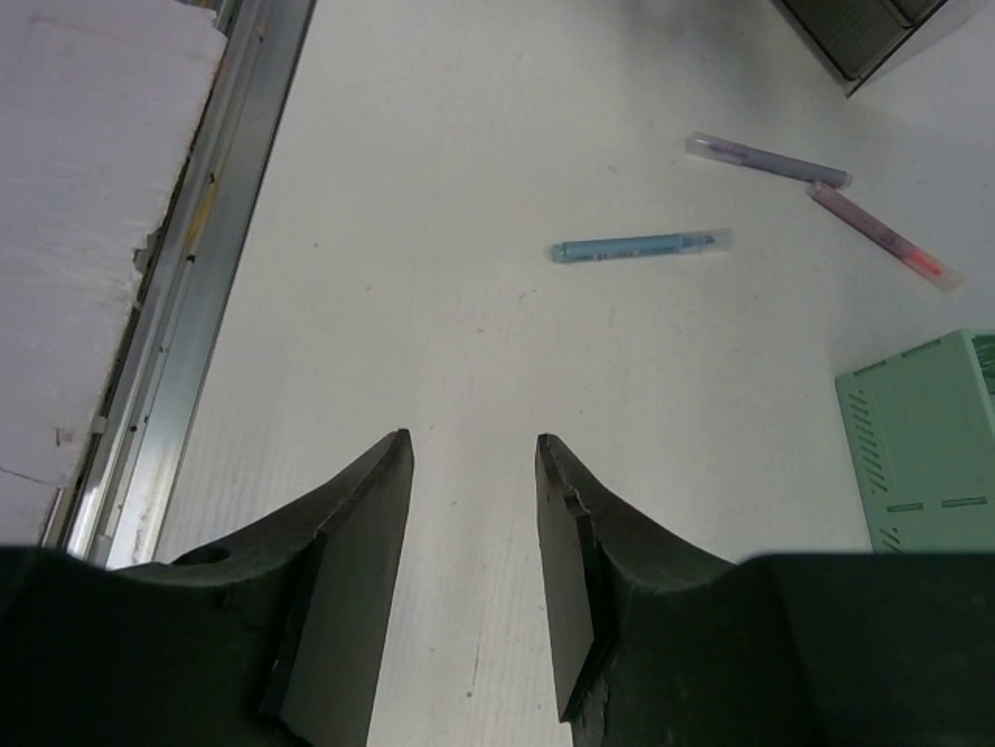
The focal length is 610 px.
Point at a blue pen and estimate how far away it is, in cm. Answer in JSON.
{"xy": [695, 241], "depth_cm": 38.0}
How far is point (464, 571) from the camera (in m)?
0.302
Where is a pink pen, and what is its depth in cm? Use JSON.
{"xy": [851, 213], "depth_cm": 40.8}
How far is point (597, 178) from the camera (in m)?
0.384
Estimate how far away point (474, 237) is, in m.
0.355
